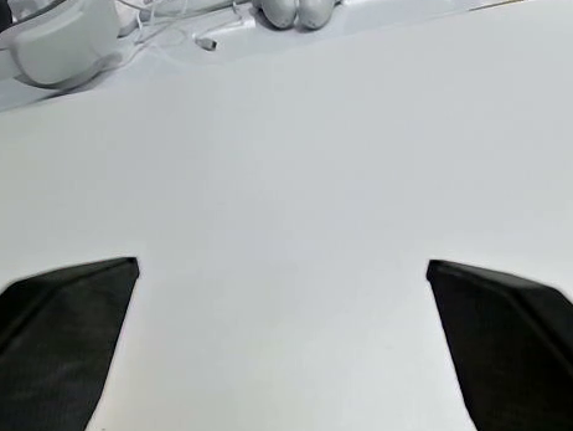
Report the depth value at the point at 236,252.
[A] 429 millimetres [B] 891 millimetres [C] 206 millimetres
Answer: [C] 206 millimetres
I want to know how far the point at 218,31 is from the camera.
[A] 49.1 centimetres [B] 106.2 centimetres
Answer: [A] 49.1 centimetres
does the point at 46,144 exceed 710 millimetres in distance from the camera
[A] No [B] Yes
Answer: [A] No
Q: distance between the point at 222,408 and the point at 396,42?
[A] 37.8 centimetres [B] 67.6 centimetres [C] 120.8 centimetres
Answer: [A] 37.8 centimetres
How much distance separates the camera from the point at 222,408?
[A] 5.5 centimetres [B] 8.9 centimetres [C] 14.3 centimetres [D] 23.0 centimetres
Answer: [C] 14.3 centimetres
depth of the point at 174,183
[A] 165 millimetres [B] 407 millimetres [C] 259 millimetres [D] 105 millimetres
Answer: [C] 259 millimetres
